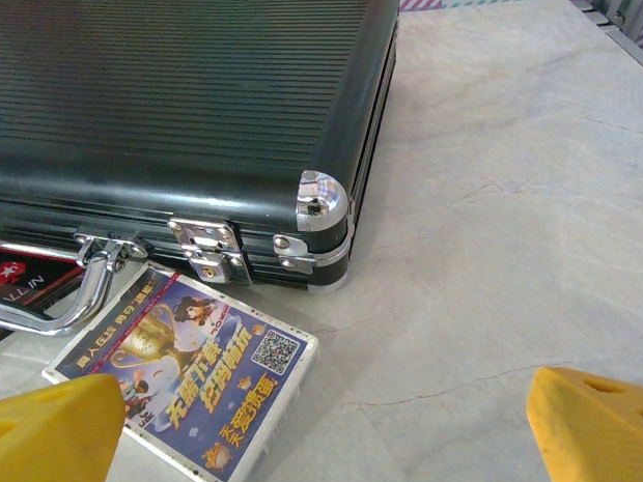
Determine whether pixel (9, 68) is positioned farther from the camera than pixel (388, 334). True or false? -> true
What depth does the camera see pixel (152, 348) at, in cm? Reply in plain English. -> Close to 15.5 centimetres.
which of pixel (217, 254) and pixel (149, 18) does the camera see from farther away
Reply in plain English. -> Probably pixel (149, 18).
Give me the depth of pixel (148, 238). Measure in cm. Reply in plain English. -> Roughly 17.0 centimetres from the viewpoint.
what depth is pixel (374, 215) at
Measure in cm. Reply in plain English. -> Depth: 21.7 centimetres.
